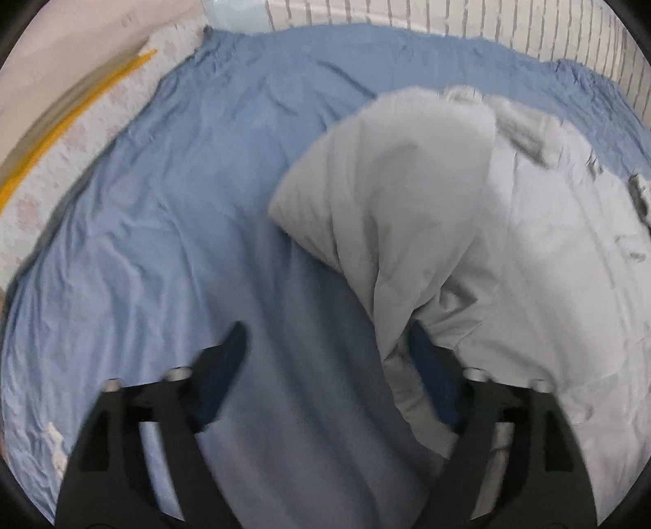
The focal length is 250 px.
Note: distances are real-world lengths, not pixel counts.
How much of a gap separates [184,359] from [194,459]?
0.20m

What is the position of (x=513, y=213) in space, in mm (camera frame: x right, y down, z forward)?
(137, -38, 147)

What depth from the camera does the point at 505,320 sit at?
0.426 ft

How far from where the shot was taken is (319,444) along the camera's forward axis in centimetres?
16.5

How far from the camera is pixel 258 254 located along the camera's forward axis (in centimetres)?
25.7

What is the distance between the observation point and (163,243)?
0.28m

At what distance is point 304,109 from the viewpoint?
0.39m

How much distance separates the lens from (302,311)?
0.22m

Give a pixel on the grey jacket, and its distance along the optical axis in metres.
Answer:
[530, 253], 0.135 metres

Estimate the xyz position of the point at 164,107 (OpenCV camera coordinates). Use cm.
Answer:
(-45.3, -44.0, 50.9)

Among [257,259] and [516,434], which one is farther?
[257,259]

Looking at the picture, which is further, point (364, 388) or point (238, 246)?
point (238, 246)

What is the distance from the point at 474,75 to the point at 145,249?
83.7cm

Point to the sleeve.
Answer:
(390, 178)

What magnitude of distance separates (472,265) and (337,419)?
0.15 metres

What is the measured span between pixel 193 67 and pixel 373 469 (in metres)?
1.09

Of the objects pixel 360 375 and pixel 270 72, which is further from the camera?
pixel 270 72

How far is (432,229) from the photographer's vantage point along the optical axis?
0.10 meters

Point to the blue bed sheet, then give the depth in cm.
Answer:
[169,212], 30.7 cm

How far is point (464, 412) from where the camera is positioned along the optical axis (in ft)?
0.19
